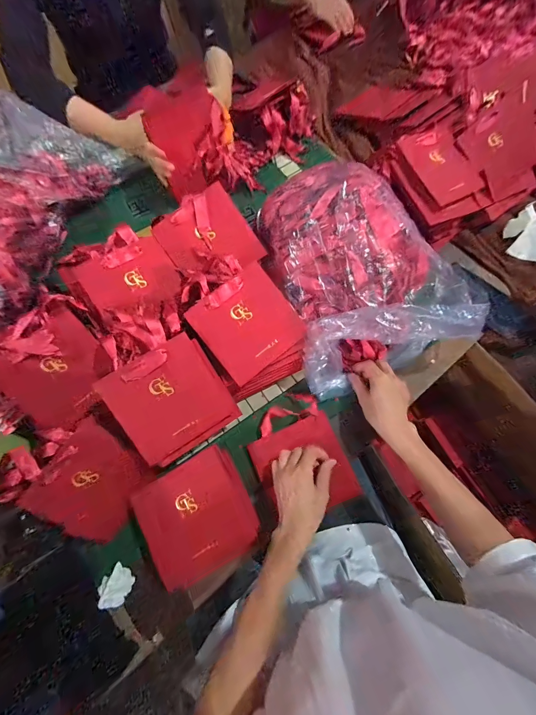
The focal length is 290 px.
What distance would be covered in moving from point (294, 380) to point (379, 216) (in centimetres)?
30.6

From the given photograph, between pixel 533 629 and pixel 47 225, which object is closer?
pixel 533 629

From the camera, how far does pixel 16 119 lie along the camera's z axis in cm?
54.6

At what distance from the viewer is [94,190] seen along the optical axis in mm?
616

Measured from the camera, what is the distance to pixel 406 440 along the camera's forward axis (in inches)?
17.37

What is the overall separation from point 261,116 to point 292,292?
440 millimetres

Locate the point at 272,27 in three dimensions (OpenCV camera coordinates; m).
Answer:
(0.013, -0.919, 0.822)

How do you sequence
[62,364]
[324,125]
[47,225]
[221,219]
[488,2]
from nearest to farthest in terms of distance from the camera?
[62,364]
[221,219]
[47,225]
[324,125]
[488,2]

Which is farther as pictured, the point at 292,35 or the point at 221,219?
the point at 292,35

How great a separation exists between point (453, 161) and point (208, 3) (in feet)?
2.348

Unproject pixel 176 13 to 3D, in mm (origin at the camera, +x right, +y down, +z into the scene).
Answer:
(-220, -828, 710)

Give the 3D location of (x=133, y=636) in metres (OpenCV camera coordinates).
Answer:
(-0.189, 0.391, 0.414)

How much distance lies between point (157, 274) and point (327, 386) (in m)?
0.338

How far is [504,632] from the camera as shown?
284mm

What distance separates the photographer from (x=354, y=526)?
1.751 ft

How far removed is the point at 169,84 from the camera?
729 millimetres

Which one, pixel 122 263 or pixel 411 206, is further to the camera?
pixel 411 206

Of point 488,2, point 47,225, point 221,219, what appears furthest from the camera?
point 488,2

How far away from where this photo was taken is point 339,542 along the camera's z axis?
1.676ft

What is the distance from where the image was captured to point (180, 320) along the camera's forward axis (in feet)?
1.503

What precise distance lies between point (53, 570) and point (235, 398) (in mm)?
389

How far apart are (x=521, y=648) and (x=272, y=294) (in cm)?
46.4

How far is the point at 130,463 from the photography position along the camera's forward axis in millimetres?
443
